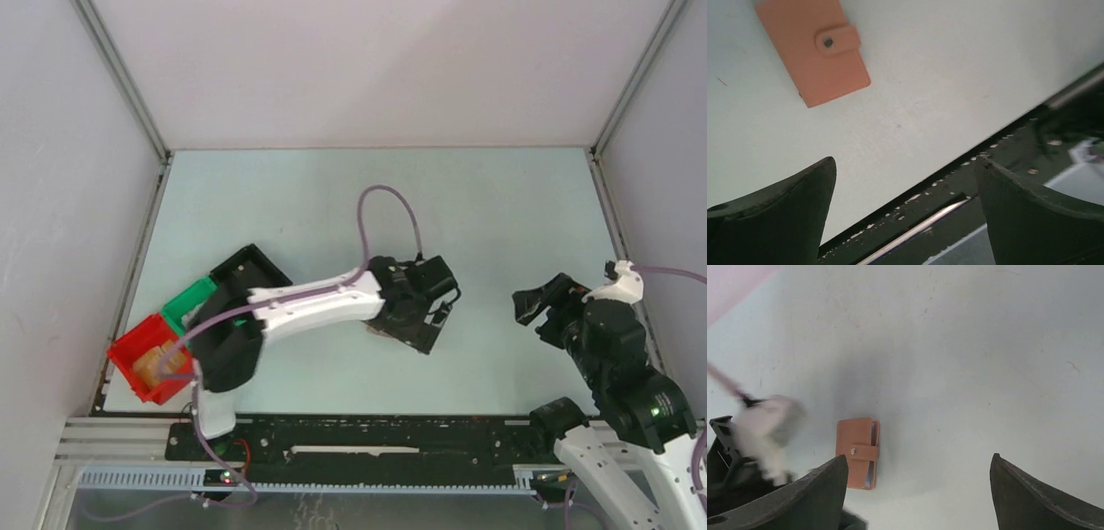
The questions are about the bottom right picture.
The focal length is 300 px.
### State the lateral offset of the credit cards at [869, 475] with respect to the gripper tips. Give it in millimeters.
Probably 72 mm left.

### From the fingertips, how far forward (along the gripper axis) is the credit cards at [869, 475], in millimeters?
Roughly 139 mm ahead of the tips.

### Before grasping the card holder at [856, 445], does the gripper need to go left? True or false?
True

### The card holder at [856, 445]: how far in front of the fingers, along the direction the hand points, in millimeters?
About 178 mm, forward only.

